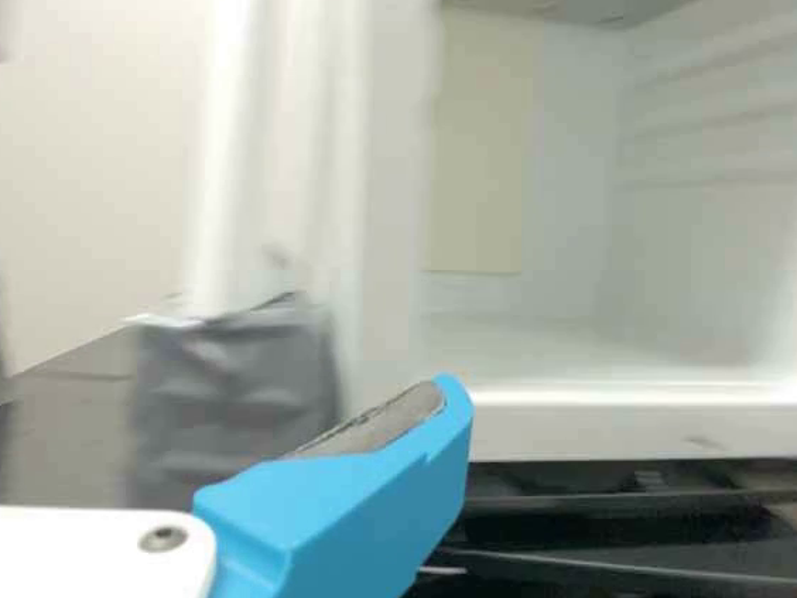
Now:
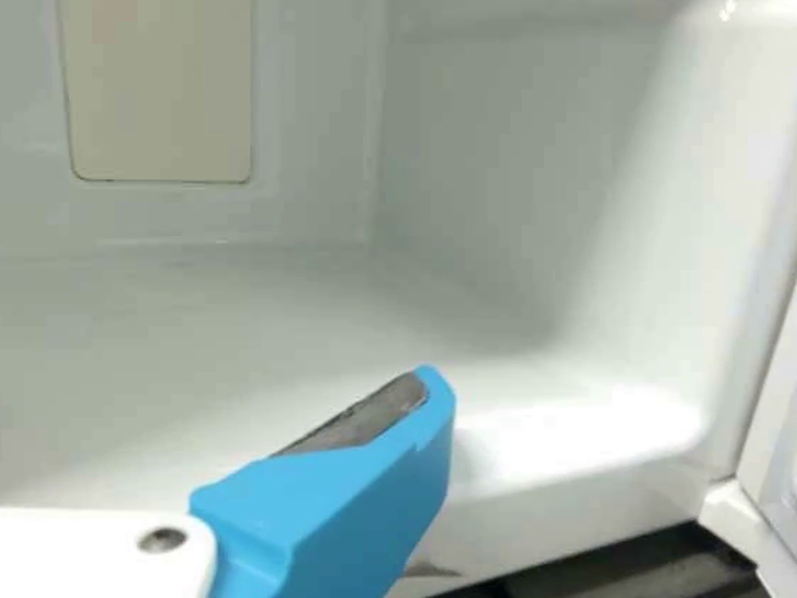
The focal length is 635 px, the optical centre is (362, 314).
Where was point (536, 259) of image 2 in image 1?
[738, 314]
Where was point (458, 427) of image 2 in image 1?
[707, 383]
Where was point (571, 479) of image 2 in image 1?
[776, 405]
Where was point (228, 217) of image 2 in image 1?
[503, 299]
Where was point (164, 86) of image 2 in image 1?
[476, 218]
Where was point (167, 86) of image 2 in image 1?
[477, 218]
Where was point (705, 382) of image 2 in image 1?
out of view
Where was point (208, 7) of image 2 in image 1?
[506, 173]
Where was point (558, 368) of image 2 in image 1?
[759, 372]
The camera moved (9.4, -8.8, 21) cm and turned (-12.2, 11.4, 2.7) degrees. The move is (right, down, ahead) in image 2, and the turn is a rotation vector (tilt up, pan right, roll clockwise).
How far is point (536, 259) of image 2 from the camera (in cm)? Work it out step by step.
In image 1: (738, 314)
Lens distortion: small
Corrected for the turn = (738, 314) rotated by (12.2, -11.4, -2.7) degrees = (587, 169)
Shift in y = 169 − 259 = -90 px
Pixels from centre = 169 − 314 = -145 px
Depth = (focal length × move down − pixels from centre × move ahead) / shift = (635 × (-8.8) − (-145) × 21) / (-90) = (-5588 − (-3045)) / (-90) = -2543 / (-90) = 28.3 cm
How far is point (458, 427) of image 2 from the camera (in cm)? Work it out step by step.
In image 1: (707, 383)
Lens distortion: small
Corrected for the turn = (707, 383) rotated by (12.2, -11.4, -2.7) degrees = (557, 235)
Shift in y = 235 − 427 = -192 px
Pixels from centre = 235 − 314 = -79 px
Depth = (focal length × move down − pixels from centre × move ahead) / shift = (635 × (-8.8) − (-79) × 21) / (-192) = (-5588 − (-1659)) / (-192) = -3929 / (-192) = 20.5 cm
